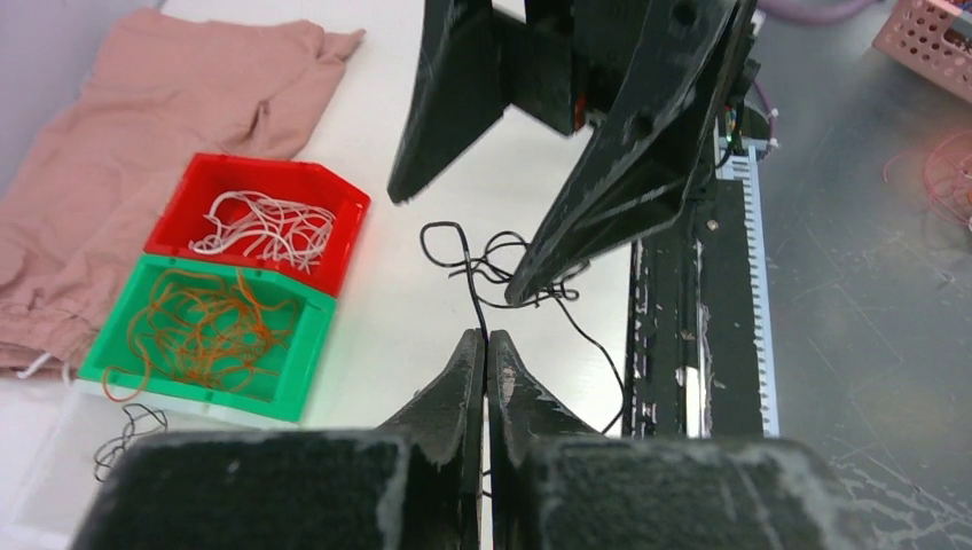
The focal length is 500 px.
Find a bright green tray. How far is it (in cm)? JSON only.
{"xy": [258, 400], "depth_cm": 41.4}
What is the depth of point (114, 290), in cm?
48.1
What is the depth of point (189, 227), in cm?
49.7
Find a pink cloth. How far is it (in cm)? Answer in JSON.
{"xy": [201, 86], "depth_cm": 63.5}
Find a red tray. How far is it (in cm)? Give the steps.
Position in the image: (302, 182)
Endpoints: (173, 194), (356, 237)
Span in the image = sqrt((356 - 173)^2 + (237 - 194)^2) = 188 px
True span ≈ 18.2 cm
Depth = focal length * true span / span in the image = 500 * 18.2 / 188 = 48.4 cm
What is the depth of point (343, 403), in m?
0.47
